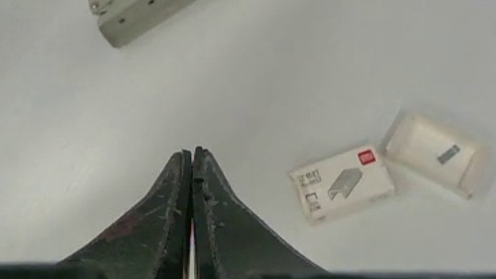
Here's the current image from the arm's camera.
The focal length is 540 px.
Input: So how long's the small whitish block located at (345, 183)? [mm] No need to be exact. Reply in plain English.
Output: Probably 53 mm.
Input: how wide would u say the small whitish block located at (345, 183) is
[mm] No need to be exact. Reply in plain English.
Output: 32 mm wide.
